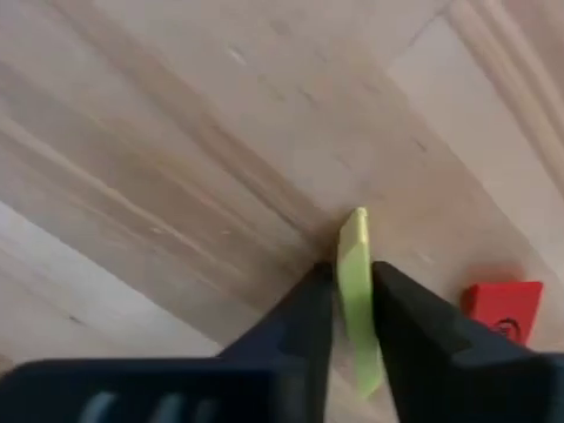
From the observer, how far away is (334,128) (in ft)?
0.306

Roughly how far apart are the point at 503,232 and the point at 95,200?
11.1cm

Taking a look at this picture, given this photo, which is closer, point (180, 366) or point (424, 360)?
point (180, 366)

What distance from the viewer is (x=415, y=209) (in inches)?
4.02

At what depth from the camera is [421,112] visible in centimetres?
9.2

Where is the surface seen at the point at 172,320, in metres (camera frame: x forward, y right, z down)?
(0.115, -0.032, 0.032)

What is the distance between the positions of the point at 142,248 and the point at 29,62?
1.93 inches

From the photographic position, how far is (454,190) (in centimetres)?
10.0

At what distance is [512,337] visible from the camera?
0.359ft

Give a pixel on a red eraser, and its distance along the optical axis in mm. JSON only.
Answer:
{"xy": [502, 311], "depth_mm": 107}

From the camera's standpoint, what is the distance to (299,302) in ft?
0.255

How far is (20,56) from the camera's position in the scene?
0.087 m

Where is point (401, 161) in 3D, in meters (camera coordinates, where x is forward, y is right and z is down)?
(0.097, 0.031, -0.013)

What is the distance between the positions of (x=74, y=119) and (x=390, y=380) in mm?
95

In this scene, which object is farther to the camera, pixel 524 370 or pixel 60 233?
pixel 60 233

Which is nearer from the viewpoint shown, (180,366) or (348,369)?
(180,366)

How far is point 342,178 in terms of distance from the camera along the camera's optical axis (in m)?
0.098

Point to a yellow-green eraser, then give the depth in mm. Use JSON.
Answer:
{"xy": [356, 293], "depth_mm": 94}

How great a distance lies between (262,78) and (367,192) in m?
0.039
